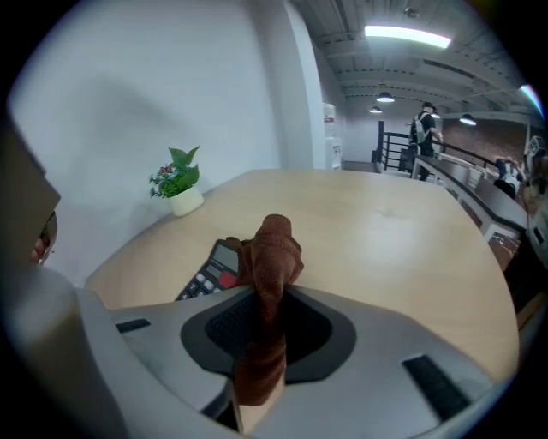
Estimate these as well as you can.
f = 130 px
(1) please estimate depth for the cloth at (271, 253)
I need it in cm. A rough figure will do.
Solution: 10 centimetres
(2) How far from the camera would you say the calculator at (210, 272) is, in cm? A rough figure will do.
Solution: 16 centimetres
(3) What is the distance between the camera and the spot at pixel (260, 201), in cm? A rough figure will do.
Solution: 40 centimetres
